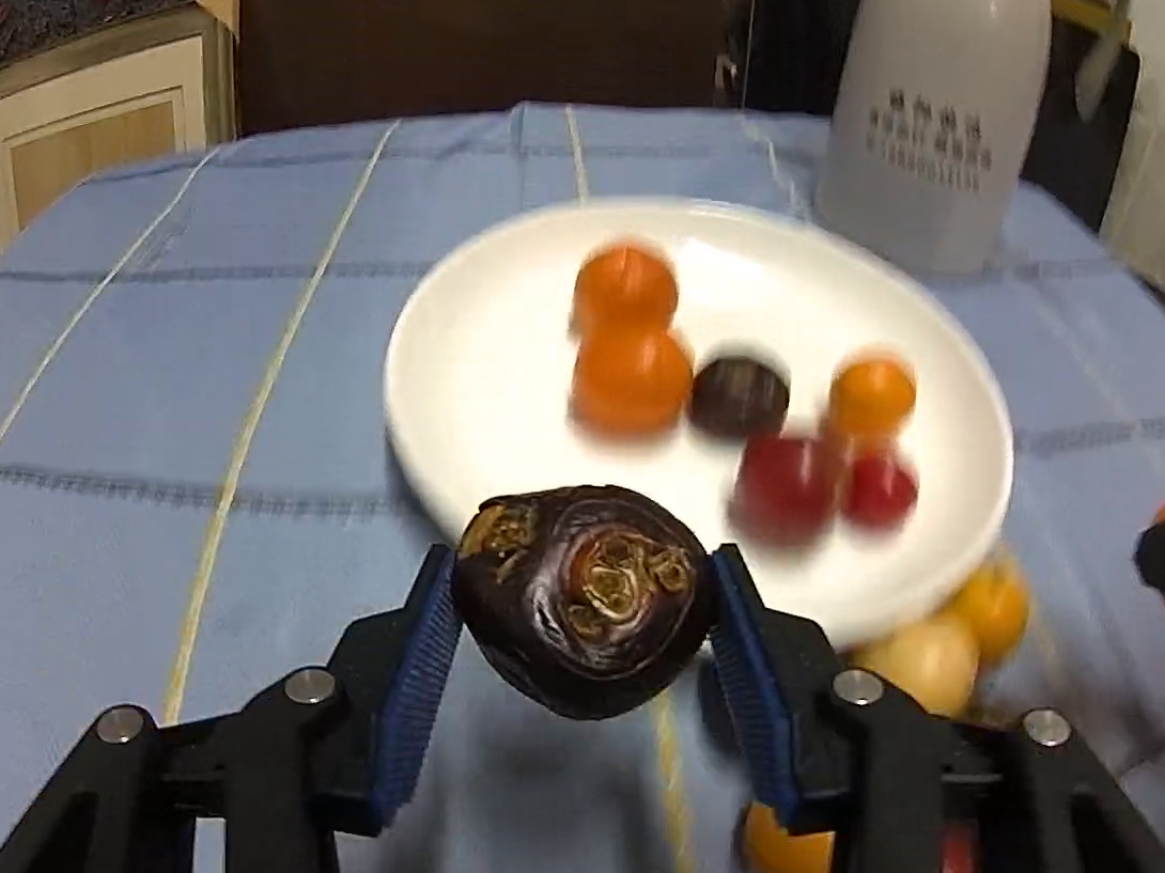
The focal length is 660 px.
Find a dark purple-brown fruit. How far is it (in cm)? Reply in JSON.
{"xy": [581, 617], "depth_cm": 10.0}
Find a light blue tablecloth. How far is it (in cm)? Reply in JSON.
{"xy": [90, 446], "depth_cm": 24.2}
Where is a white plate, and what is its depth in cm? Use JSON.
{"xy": [485, 307], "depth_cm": 29.6}
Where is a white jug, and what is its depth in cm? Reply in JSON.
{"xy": [945, 61], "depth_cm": 30.4}
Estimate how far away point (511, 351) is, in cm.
28.9
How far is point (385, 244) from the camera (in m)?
0.375
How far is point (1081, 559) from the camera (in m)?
0.224
